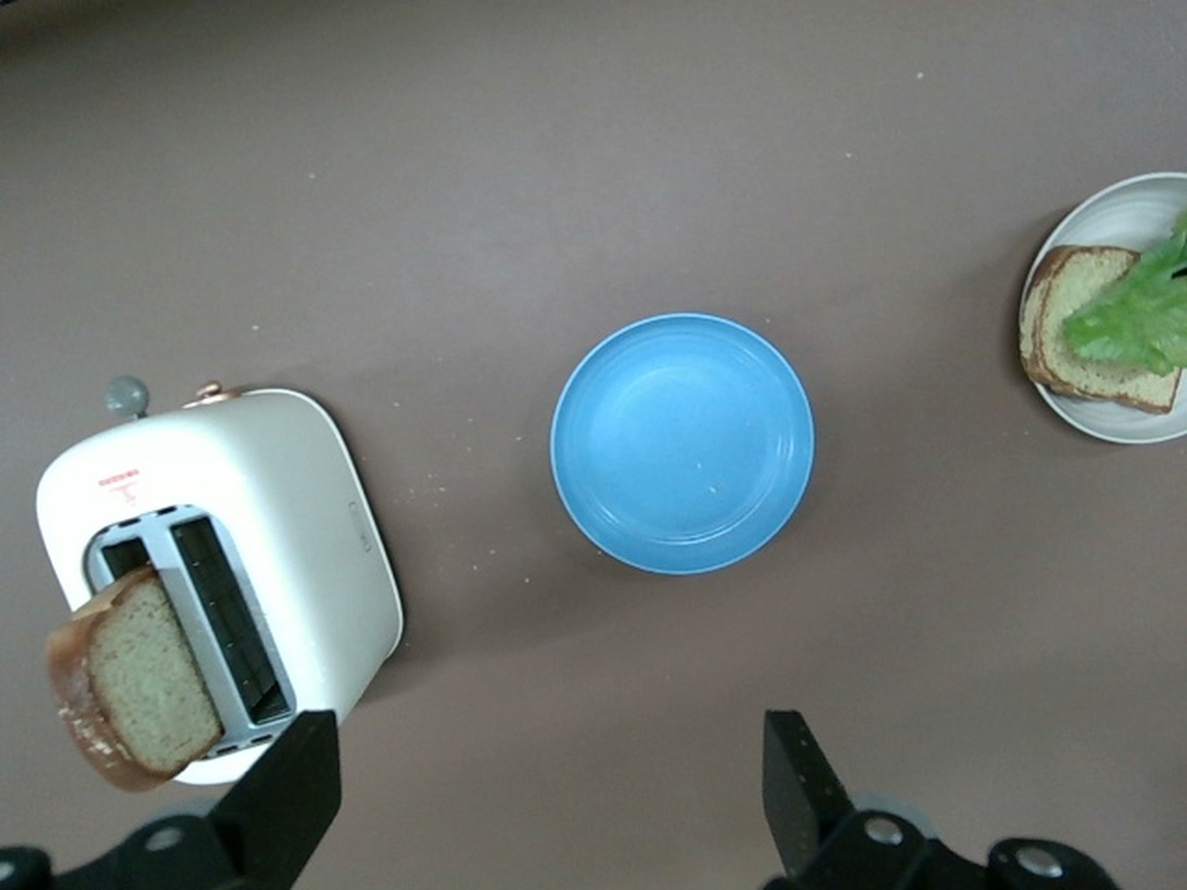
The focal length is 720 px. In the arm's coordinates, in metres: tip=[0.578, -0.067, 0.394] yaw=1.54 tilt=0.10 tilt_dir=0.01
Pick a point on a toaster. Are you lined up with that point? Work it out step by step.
Toaster: pixel (232, 490)
Spot straight below the gripper: (583, 435)
Gap right in the image ≈ -0.195 m
Gap up in the image ≈ 0.000 m
Image right, in the arm's axes = (cos(yaw), sin(yaw)) = (cos(1.54), sin(1.54)) = (0.031, 1.000)
Image up, in the arm's axes = (-sin(yaw), cos(yaw)) = (-1.000, 0.031)
Move = gap right * image right + gap up * image up = -0.195 * (0.031, 1.000) + 0.000 * (-1.000, 0.031) = (-0.006, -0.195) m
New position = tip + move = (0.578, -0.067) + (-0.006, -0.195) = (0.572, -0.262) m
Length of the move = sqrt((-0.006)^2 + (-0.195)^2) = 0.195 m
Lined up (within 0.02 m)? 0.195 >= 0.02, so no
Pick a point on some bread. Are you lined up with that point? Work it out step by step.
Bread: pixel (138, 712)
Spot straight below the gripper: (583, 435)
Gap right in the image ≈ -0.231 m
Gap up in the image ≈ -0.105 m
Image right, in the arm's axes = (cos(yaw), sin(yaw)) = (cos(1.54), sin(1.54)) = (0.031, 1.000)
Image up, in the arm's axes = (-sin(yaw), cos(yaw)) = (-1.000, 0.031)
Move = gap right * image right + gap up * image up = -0.231 * (0.031, 1.000) + (-0.105) * (-1.000, 0.031) = (0.098, -0.234) m
New position = tip + move = (0.578, -0.067) + (0.098, -0.234) = (0.676, -0.301) m
Length of the move = sqrt(0.098^2 + (-0.234)^2) = 0.254 m
Lined up (within 0.02 m)? 0.254 >= 0.02, so no
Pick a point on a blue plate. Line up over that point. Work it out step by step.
Blue plate: pixel (681, 425)
Spot straight below the gripper: (583, 435)
Gap right in the image ≈ 0.075 m
Gap up in the image ≈ 0.005 m
Image right, in the arm's axes = (cos(yaw), sin(yaw)) = (cos(1.54), sin(1.54)) = (0.031, 1.000)
Image up, in the arm's axes = (-sin(yaw), cos(yaw)) = (-1.000, 0.031)
Move = gap right * image right + gap up * image up = 0.075 * (0.031, 1.000) + 0.005 * (-1.000, 0.031) = (-0.003, 0.075) m
New position = tip + move = (0.578, -0.067) + (-0.003, 0.075) = (0.575, 0.008) m
Length of the move = sqrt((-0.003)^2 + 0.075^2) = 0.075 m
Lined up before moving (within 0.02 m)? 0.075 >= 0.02, so no
